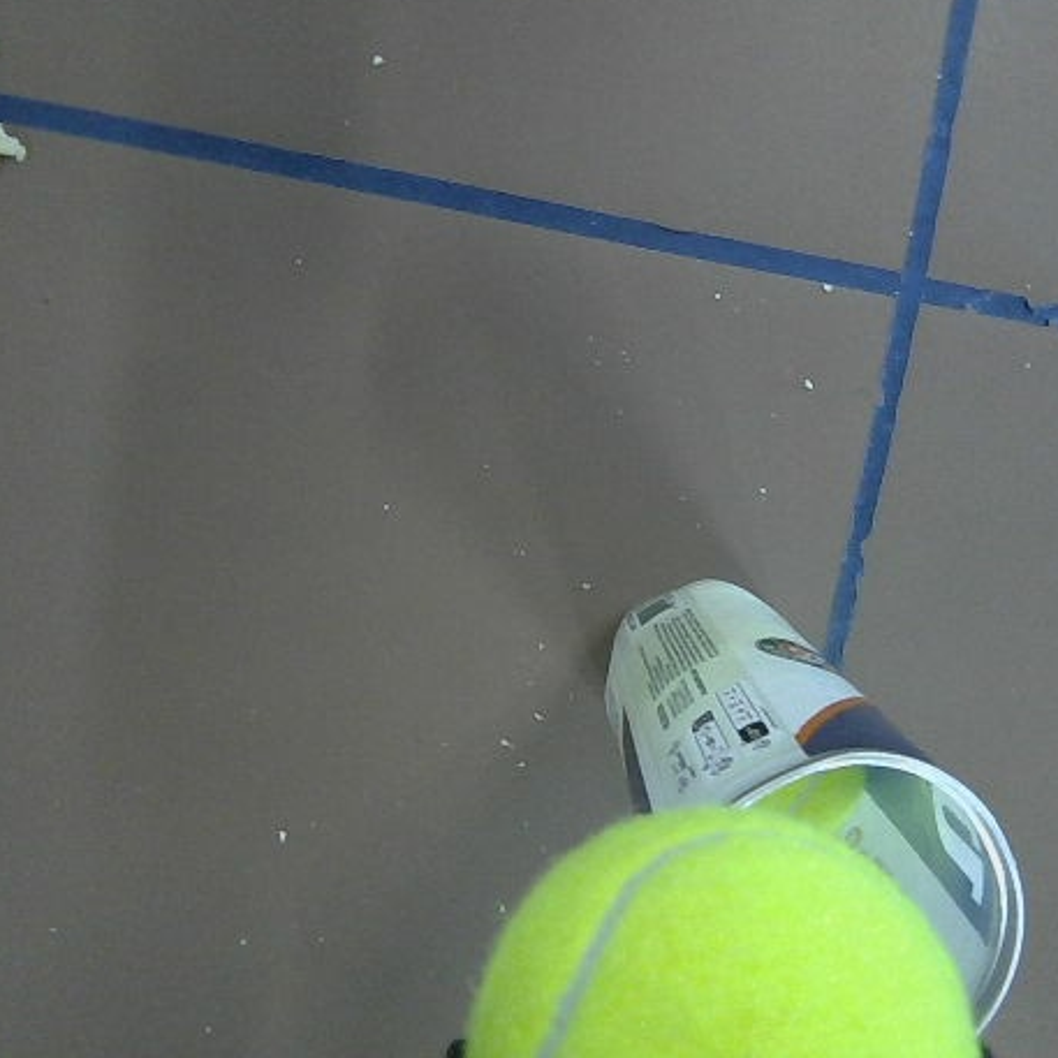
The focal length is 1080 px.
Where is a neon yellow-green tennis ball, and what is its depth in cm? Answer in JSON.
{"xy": [711, 931], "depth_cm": 15.1}
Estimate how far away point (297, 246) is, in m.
0.393
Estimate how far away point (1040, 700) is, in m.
0.448
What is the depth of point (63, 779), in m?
0.406
